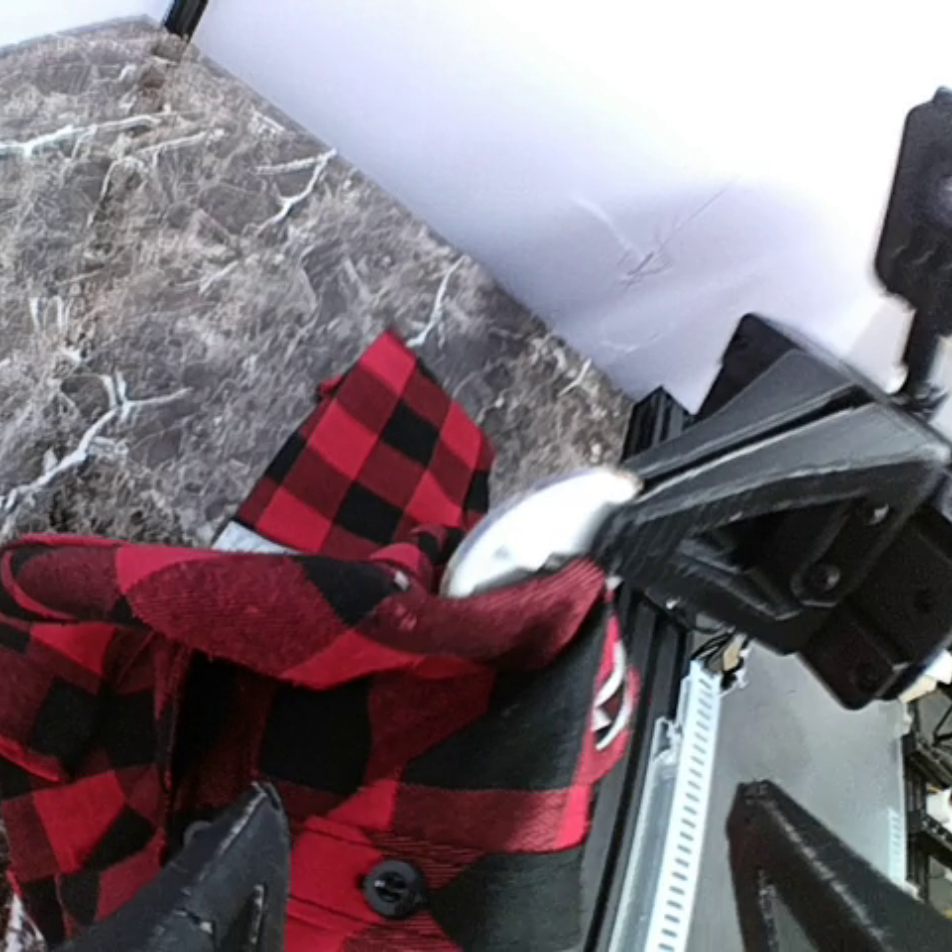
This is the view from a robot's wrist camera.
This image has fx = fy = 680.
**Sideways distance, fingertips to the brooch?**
0.5 cm right.

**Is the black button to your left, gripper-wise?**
Yes.

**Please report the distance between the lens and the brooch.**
Roughly 11.2 cm.

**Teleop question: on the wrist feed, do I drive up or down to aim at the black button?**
Down.

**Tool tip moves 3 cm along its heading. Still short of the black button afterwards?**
No.

